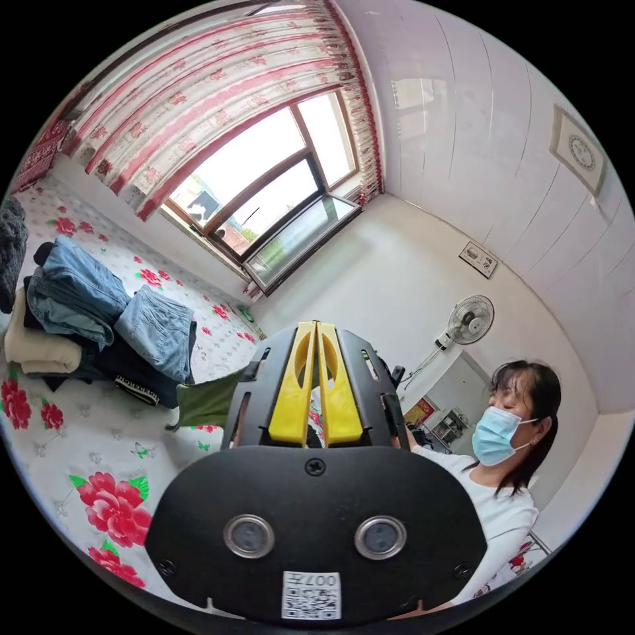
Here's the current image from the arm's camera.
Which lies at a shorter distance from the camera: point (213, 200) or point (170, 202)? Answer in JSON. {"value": "point (170, 202)"}
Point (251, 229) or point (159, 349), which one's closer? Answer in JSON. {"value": "point (159, 349)"}
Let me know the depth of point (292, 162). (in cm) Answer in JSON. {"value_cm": 156}
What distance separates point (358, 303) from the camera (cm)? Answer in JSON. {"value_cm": 182}
